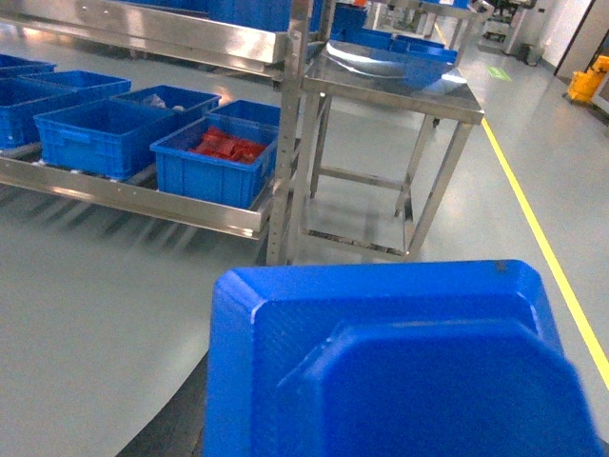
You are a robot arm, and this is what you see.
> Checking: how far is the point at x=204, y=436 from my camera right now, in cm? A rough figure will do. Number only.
7
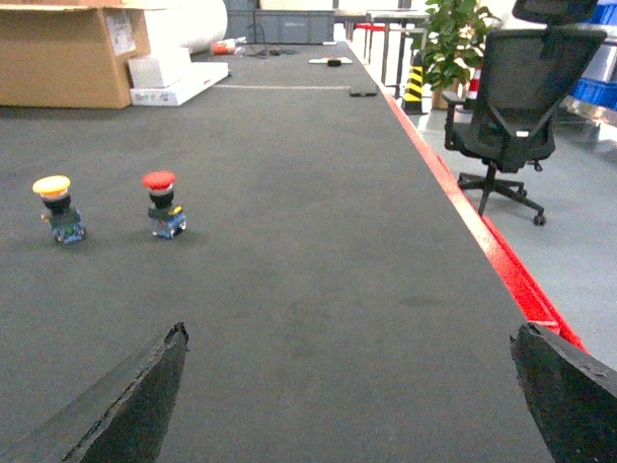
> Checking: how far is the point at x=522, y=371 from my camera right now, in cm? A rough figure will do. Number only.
9
